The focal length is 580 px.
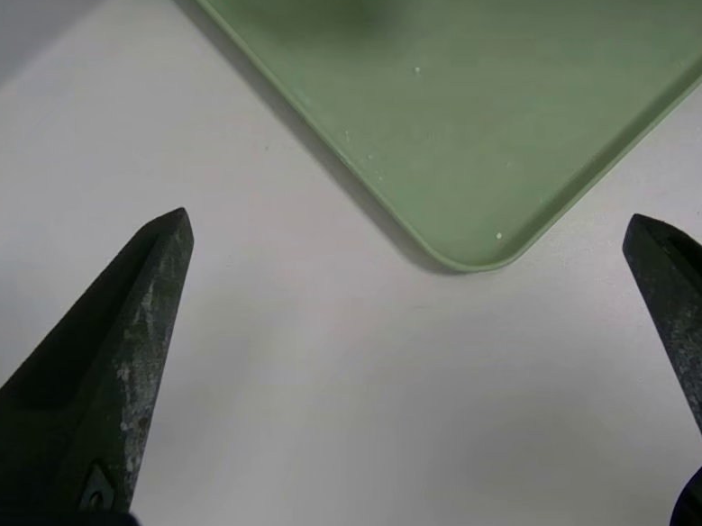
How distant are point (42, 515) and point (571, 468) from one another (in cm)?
26.8

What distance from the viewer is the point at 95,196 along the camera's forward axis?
0.272 m

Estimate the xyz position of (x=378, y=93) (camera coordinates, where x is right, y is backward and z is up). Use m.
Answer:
(0.014, -0.283, 0.083)

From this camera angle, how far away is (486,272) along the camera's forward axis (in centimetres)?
28.2

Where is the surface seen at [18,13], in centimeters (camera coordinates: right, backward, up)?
(-15.8, -27.5, 11.9)

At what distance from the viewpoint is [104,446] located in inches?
3.14

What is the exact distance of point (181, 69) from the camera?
278mm

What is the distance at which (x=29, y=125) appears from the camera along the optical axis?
27.2 centimetres

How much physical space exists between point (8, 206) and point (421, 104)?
200mm

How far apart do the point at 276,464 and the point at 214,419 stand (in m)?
0.035

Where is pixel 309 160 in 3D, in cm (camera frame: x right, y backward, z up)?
(-2.0, -28.0, 4.9)

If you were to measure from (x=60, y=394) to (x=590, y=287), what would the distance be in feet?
0.858

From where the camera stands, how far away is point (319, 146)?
0.922ft

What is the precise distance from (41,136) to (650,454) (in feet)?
1.081

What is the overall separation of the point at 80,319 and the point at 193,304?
18.7cm

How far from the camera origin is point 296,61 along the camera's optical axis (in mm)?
282

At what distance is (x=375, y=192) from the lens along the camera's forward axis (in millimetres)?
275

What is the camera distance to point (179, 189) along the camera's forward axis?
0.275 metres
